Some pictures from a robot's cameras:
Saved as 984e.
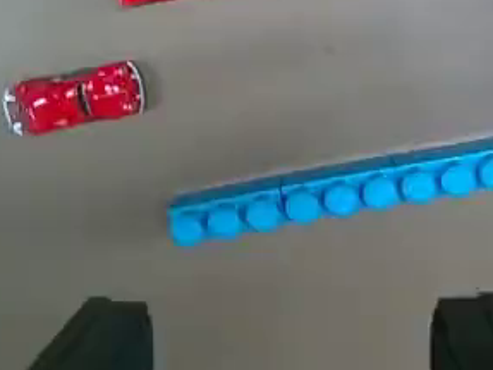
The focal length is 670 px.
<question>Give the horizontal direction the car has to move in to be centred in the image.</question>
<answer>Right.</answer>
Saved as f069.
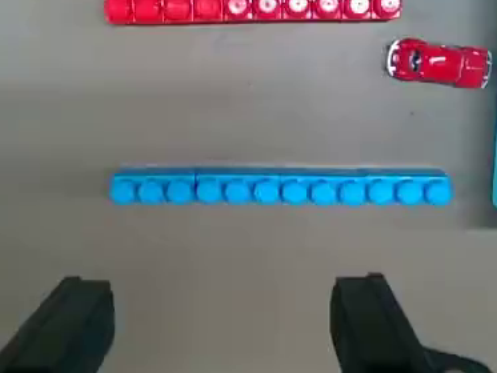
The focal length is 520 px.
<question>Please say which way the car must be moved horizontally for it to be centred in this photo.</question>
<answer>Left.</answer>
